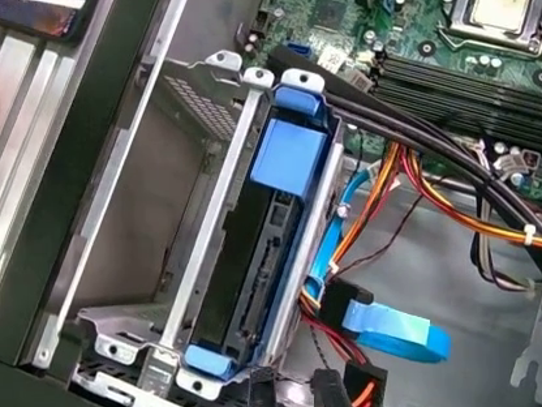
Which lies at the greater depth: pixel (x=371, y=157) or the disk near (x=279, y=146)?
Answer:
Pixel (x=371, y=157) is deeper.
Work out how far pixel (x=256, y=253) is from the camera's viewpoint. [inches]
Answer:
About 7.9 inches.
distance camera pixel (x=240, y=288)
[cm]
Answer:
Around 19.9 centimetres.
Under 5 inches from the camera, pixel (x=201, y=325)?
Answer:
Nope.
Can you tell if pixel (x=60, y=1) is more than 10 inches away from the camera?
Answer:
Yep.
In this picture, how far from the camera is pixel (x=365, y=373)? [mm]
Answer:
The depth is 192 millimetres.
